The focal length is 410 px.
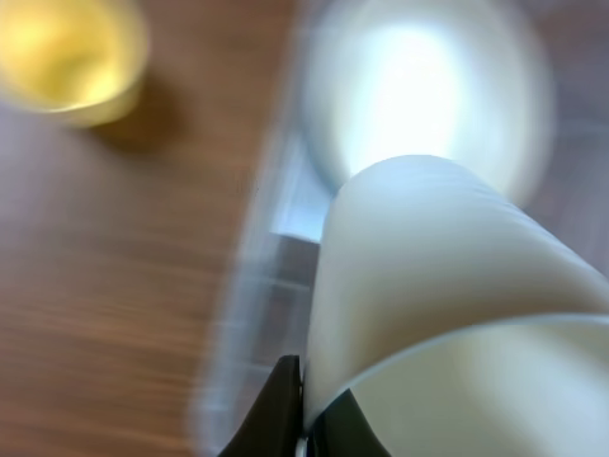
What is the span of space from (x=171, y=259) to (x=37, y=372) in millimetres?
123

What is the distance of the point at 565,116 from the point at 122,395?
507 millimetres

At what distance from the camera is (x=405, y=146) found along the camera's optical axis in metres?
0.359

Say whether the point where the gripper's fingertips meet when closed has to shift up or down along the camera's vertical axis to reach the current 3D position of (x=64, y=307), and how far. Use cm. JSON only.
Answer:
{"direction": "down", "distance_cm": 2.4}

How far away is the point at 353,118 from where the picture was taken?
354mm

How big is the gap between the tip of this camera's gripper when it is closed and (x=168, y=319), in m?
0.255

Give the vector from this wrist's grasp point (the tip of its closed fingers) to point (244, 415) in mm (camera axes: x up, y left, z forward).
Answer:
(-121, 50, 246)

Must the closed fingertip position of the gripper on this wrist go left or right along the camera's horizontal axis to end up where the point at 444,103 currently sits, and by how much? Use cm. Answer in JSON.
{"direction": "right", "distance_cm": 12.5}

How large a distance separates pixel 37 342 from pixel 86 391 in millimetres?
51

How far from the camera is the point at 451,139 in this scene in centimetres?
37.0

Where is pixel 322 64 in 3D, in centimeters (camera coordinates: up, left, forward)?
(14.3, -1.6, 35.9)

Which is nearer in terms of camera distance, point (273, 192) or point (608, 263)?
point (273, 192)

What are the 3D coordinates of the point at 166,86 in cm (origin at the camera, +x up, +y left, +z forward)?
(11.1, 10.8, 32.4)

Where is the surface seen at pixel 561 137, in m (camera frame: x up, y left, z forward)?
(0.098, -0.278, 0.439)

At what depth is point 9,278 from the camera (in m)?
0.293

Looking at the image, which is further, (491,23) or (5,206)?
(491,23)

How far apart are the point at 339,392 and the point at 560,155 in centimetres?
46.9

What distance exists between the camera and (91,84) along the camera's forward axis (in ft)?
1.010

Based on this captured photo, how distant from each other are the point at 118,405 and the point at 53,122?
8.53 inches

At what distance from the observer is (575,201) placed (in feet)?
1.461

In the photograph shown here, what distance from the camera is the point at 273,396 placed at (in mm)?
72

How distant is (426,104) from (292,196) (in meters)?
0.145

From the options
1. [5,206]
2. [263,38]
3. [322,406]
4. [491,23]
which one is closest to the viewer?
[322,406]

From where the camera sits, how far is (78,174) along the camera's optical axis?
30.6cm

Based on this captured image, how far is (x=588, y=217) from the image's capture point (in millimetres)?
451

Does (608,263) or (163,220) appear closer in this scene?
(163,220)

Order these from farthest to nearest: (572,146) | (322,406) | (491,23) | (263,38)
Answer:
1. (572,146)
2. (491,23)
3. (263,38)
4. (322,406)
